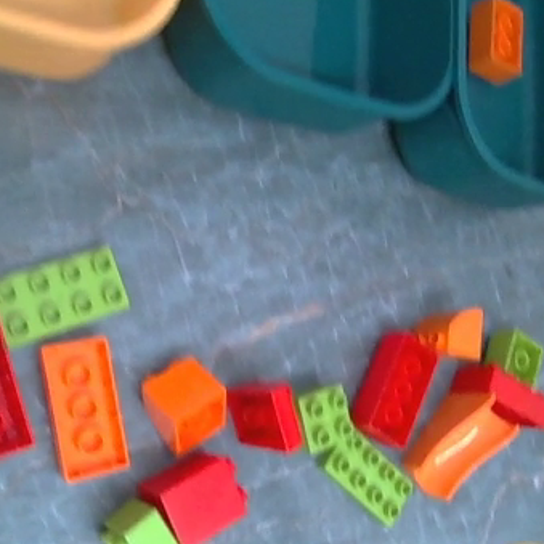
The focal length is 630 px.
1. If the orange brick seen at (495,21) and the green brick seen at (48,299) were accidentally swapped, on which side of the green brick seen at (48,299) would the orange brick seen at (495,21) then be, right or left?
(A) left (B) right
A
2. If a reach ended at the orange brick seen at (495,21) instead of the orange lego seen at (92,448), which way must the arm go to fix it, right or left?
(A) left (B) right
A
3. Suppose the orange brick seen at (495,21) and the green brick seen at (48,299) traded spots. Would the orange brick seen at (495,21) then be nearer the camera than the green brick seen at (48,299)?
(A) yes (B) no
A
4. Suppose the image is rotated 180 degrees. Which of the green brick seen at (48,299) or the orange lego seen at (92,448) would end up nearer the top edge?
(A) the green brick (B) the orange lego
B
